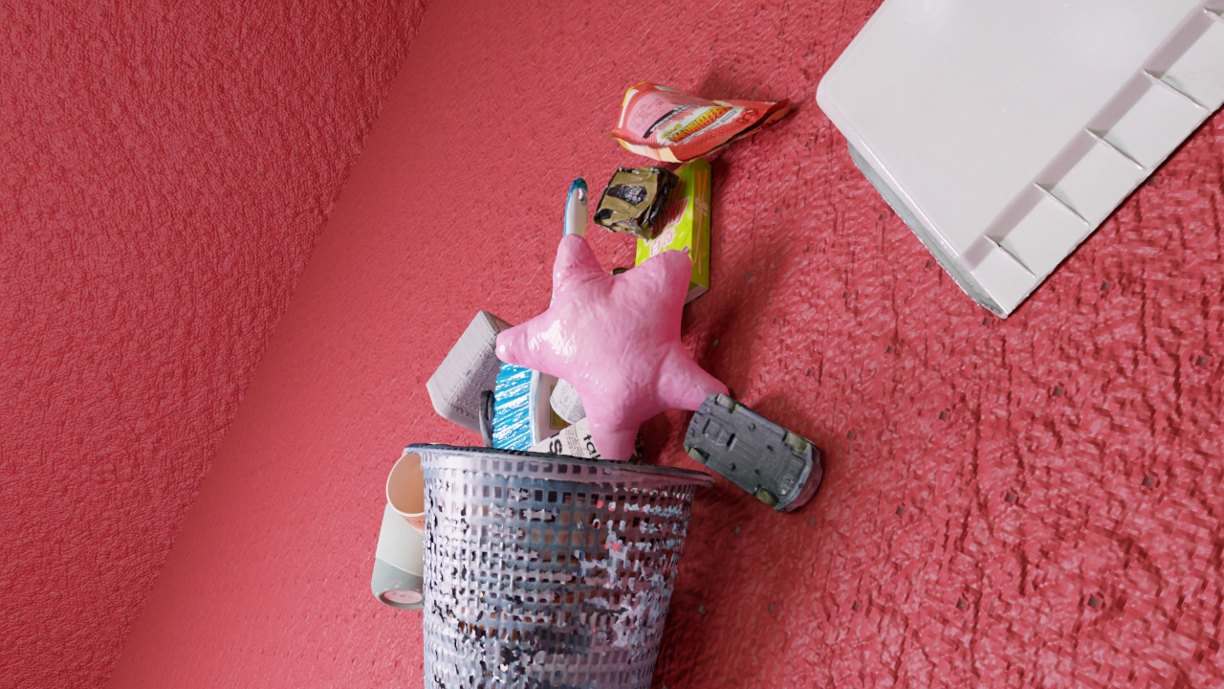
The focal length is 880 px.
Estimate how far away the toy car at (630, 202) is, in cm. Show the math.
Edges: (650, 166), (620, 232)
Real size parallel to the image plane ≈ 7.3 cm
Size in pixels = √((650 - 620)² + (232 - 166)²) = 72 px
Depth = focal length × real size / size in pixels = 880 × 7.3 / 72 = 89.2 cm
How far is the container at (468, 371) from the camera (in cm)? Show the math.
Edges: (489, 312), (449, 421)
Real size parallel to the image plane ≈ 13.3 cm
Size in pixels = √((489 - 449)² + (421 - 312)²) = 116 px
Depth = focal length × real size / size in pixels = 880 × 13.3 / 116 = 100.9 cm
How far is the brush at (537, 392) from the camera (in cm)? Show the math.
Edges: (577, 178), (585, 457)
Real size parallel to the image plane ≈ 28.9 cm
Size in pixels = √((585 - 577)² + (457 - 178)²) = 279 px
Depth = focal length × real size / size in pixels = 880 × 28.9 / 279 = 91.2 cm
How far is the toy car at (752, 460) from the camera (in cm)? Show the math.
Edges: (693, 414), (816, 490)
Real size parallel to the image plane ≈ 10.3 cm
Size in pixels = √((816 - 693)² + (490 - 414)²) = 145 px
Depth = focal length × real size / size in pixels = 880 × 10.3 / 145 = 62.5 cm
